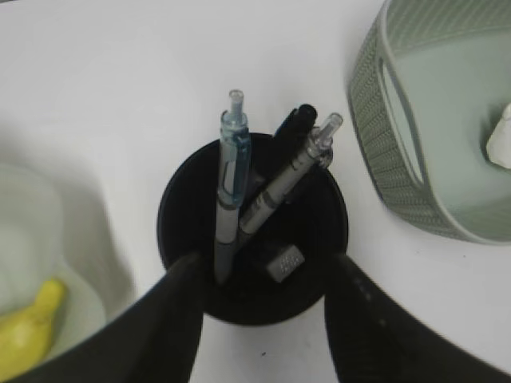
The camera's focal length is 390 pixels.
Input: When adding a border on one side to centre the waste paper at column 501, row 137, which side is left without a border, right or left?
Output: Left.
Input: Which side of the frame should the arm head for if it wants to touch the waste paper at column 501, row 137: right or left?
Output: Right.
